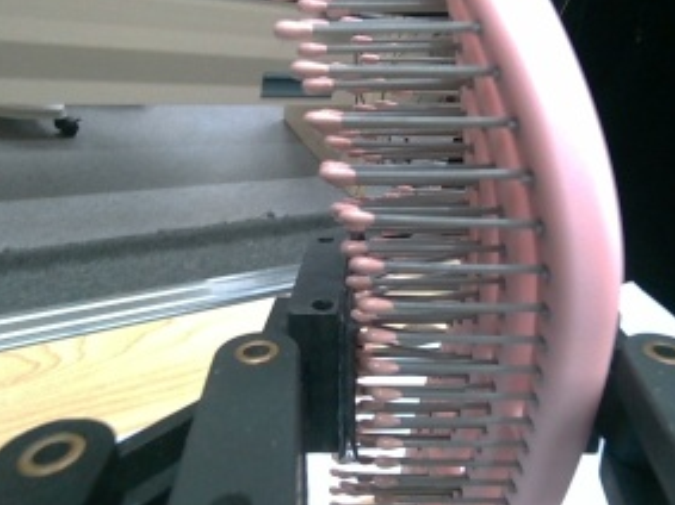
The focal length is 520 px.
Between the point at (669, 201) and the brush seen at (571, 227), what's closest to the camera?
the brush seen at (571, 227)
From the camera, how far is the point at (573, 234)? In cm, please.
6.2 cm
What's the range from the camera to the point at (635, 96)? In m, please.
1.204 m
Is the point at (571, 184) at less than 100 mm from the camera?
yes
